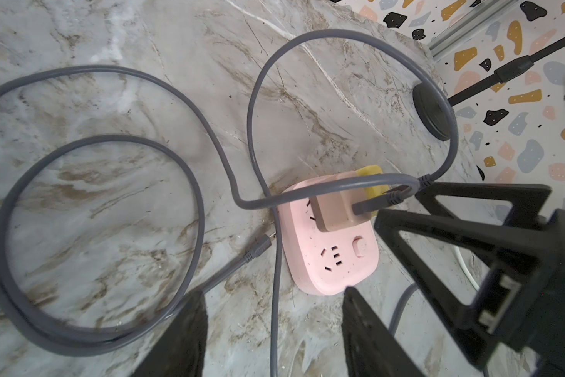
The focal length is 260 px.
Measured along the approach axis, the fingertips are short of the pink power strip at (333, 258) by 4.2 in.
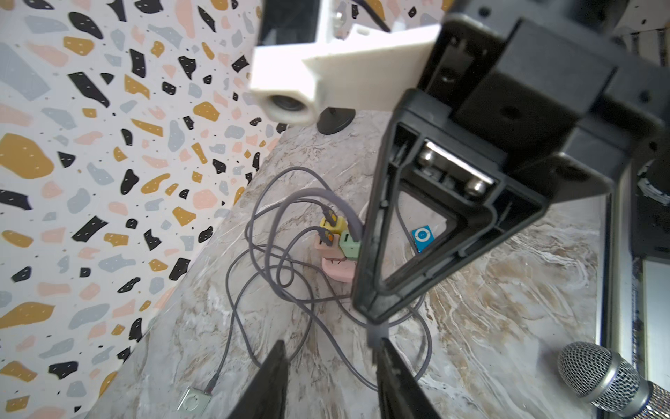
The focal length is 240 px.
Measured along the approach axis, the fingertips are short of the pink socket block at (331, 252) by 9.4 in.
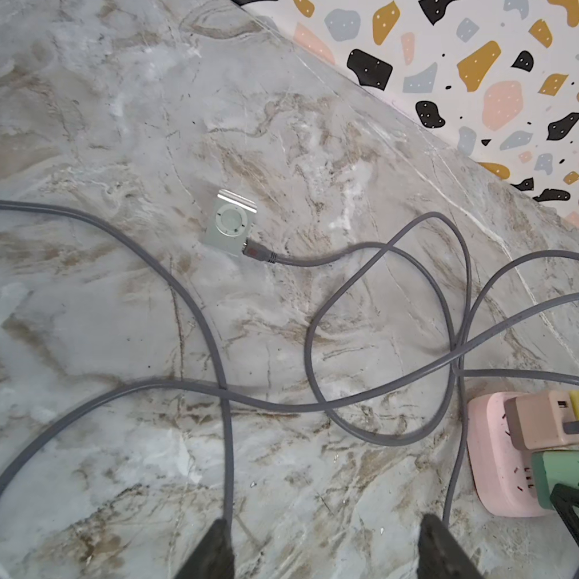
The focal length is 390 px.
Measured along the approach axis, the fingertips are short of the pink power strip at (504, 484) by 6.1 in.
